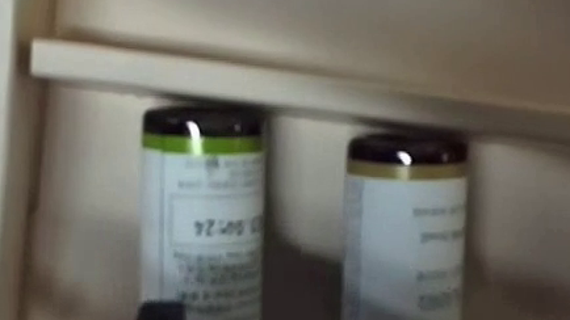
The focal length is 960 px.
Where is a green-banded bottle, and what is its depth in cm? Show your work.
Position in the image: (219, 215)
Edges: (141, 288), (262, 288)
Span in pixels = 262 - 141 = 121 px
Physical span ~ 2.4 cm
Depth = focal length * physical span / span in pixels = 960 * 2.4 / 121 = 19.0 cm
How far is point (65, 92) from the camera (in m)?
0.197
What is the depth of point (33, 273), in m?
0.204
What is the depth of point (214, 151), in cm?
17.9
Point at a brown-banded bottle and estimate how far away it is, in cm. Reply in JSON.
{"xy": [399, 294], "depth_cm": 18.5}
